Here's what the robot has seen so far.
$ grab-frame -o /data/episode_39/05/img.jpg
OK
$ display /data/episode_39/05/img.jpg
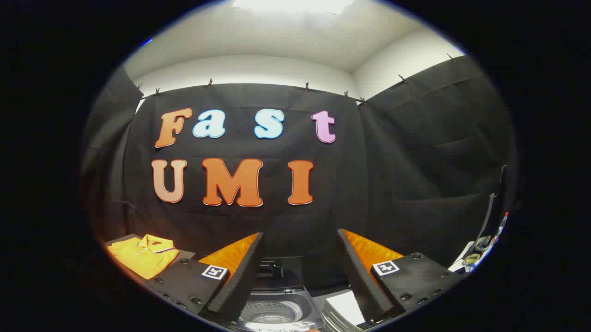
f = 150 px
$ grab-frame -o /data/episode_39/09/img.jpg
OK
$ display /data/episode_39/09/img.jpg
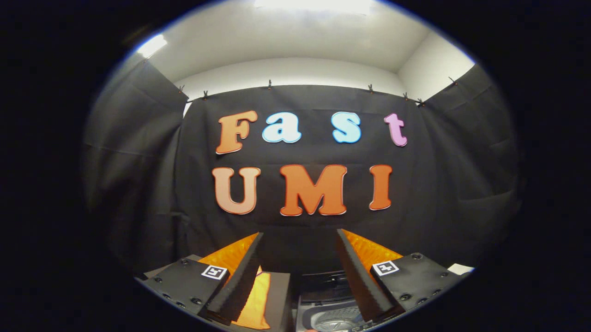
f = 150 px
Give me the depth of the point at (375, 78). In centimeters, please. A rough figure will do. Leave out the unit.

130

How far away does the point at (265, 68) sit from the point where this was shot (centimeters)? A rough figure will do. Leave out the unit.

119

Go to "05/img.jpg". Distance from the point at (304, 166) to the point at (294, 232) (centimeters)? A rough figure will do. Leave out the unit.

50

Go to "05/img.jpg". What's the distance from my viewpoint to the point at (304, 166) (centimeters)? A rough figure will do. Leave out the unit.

94

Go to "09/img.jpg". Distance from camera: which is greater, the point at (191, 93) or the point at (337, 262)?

point at (191, 93)

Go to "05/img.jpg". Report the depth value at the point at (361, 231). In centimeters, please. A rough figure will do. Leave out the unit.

101

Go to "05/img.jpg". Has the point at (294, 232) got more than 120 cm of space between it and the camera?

No.

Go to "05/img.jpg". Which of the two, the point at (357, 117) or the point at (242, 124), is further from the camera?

point at (357, 117)

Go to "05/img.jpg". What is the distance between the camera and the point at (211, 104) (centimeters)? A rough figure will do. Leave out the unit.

81

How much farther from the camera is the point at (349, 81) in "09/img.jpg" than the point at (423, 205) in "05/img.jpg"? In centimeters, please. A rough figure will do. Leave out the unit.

60

